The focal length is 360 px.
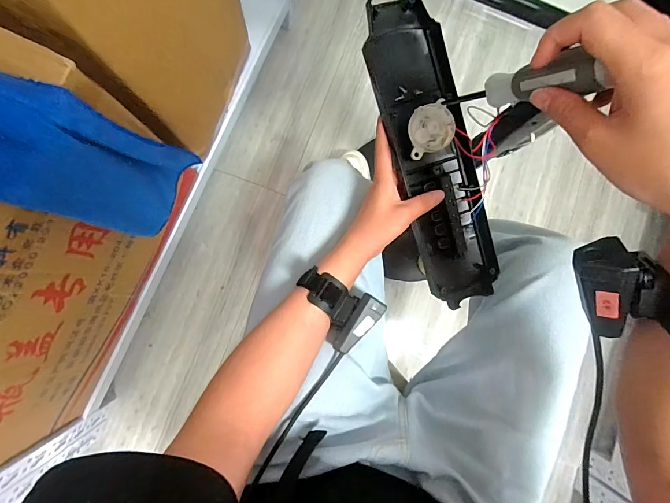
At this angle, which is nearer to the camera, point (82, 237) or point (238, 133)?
point (82, 237)

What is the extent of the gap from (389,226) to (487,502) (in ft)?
1.036

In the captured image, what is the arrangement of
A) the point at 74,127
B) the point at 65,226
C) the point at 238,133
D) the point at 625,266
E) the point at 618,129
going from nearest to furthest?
the point at 618,129 → the point at 625,266 → the point at 74,127 → the point at 65,226 → the point at 238,133

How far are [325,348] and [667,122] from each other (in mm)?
343

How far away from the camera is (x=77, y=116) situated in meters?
0.411

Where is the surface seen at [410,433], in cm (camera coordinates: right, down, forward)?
(8.6, 20.6, 41.4)

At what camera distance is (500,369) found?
1.415ft

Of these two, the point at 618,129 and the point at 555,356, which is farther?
the point at 555,356

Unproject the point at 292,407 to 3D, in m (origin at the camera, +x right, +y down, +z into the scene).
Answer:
(-0.044, 0.164, 0.388)

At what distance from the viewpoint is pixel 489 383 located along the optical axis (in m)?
0.431

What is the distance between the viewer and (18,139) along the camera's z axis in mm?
373

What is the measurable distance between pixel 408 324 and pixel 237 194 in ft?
1.995

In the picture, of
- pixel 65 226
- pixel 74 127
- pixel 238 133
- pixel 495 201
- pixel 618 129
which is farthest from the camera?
pixel 495 201

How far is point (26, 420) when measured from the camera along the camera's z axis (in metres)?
0.614

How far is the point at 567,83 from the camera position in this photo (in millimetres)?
226

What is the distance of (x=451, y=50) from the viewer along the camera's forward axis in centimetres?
116.5

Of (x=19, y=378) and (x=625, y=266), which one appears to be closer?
(x=625, y=266)

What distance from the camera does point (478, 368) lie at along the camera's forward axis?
442 millimetres

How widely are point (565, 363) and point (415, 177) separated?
0.926ft

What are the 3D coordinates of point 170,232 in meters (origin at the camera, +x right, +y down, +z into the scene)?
(-0.377, -0.045, 0.834)

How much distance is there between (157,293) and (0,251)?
22.18 inches

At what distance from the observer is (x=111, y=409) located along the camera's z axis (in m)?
0.932

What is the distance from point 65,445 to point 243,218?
631 millimetres
